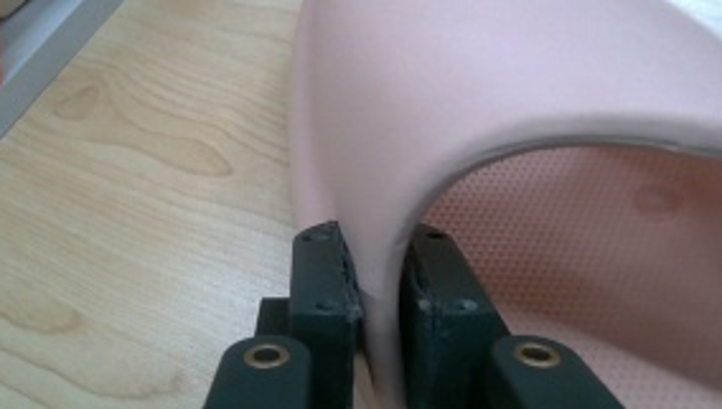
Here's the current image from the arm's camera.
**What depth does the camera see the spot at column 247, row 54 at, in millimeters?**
184

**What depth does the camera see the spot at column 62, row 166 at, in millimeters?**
163

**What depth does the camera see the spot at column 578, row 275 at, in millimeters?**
142

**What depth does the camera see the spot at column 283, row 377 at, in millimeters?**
65

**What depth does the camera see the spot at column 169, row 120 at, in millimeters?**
172

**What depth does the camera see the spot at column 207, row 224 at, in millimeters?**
155

